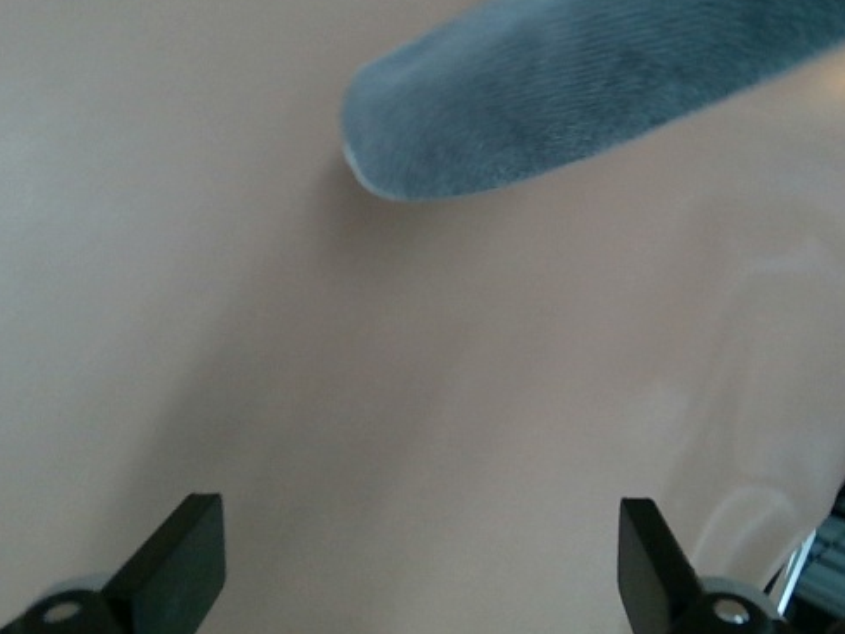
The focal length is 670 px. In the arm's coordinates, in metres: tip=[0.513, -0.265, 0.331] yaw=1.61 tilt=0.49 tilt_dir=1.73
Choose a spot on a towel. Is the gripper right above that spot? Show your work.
Towel: at (686, 9)
Where the gripper would land: (236, 347)
Error right in the image ≈ 0.115 m
Error up in the image ≈ 0.147 m
Image right, in the arm's axes = (cos(yaw), sin(yaw)) = (cos(1.61), sin(1.61)) = (-0.039, 0.999)
Image up, in the arm's axes = (-sin(yaw), cos(yaw)) = (-0.999, -0.039)
Move = error right × image right + error up × image up = 0.115 × (-0.039, 0.999) + 0.147 × (-0.999, -0.039) = (-0.151, 0.109) m
Goal = tip + move = (0.513, -0.265) + (-0.151, 0.109) = (0.362, -0.156) m
Distance to move = √((-0.151)² + 0.109²) = 0.186 m
Lined up (within 0.02 m)? 0.186 ≥ 0.02, so no
